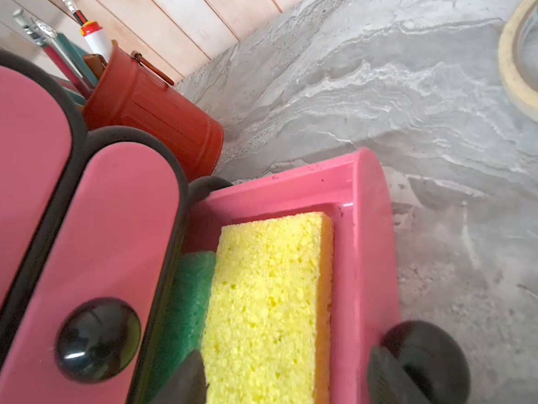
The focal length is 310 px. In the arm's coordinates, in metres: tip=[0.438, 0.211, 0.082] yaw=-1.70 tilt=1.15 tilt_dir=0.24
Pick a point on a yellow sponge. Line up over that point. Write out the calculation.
Yellow sponge: at (267, 326)
Where the gripper would land: (384, 378)
Gap right in the image ≈ -0.049 m
Gap up in the image ≈ 0.021 m
Image right, in the arm's axes = (cos(yaw), sin(yaw)) = (cos(-1.70), sin(-1.70)) = (-0.129, -0.992)
Image up, in the arm's axes = (-sin(yaw), cos(yaw)) = (0.992, -0.129)
Move = gap right * image right + gap up * image up = -0.049 * (-0.129, -0.992) + 0.021 * (0.992, -0.129) = (0.027, 0.046) m
Goal = tip + move = (0.438, 0.211) + (0.027, 0.046) = (0.465, 0.257) m
Distance to move = sqrt(0.027^2 + 0.046^2) = 0.053 m
Lined up before the move (within 0.02 m)? 0.053 >= 0.02, so no
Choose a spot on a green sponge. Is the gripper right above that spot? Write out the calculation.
Green sponge: at (194, 275)
Where the gripper would land: (384, 378)
Gap right in the image ≈ -0.102 m
Gap up in the image ≈ 0.053 m
Image right, in the arm's axes = (cos(yaw), sin(yaw)) = (cos(-1.70), sin(-1.70)) = (-0.129, -0.992)
Image up, in the arm's axes = (-sin(yaw), cos(yaw)) = (0.992, -0.129)
Move = gap right * image right + gap up * image up = -0.102 * (-0.129, -0.992) + 0.053 * (0.992, -0.129) = (0.066, 0.094) m
Goal = tip + move = (0.438, 0.211) + (0.066, 0.094) = (0.504, 0.305) m
Distance to move = sqrt(0.066^2 + 0.094^2) = 0.115 m
Lined up (within 0.02 m)? 0.115 >= 0.02, so no
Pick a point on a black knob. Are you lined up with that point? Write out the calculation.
Black knob: at (99, 334)
Where the gripper would land: (384, 378)
Gap right in the image ≈ -0.075 m
Gap up in the image ≈ 0.011 m
Image right, in the arm's axes = (cos(yaw), sin(yaw)) = (cos(-1.70), sin(-1.70)) = (-0.129, -0.992)
Image up, in the arm's axes = (-sin(yaw), cos(yaw)) = (0.992, -0.129)
Move = gap right * image right + gap up * image up = -0.075 * (-0.129, -0.992) + 0.011 * (0.992, -0.129) = (0.021, 0.073) m
Goal = tip + move = (0.438, 0.211) + (0.021, 0.073) = (0.459, 0.284) m
Distance to move = sqrt(0.021^2 + 0.073^2) = 0.076 m
Lined up (within 0.02 m)? 0.076 >= 0.02, so no
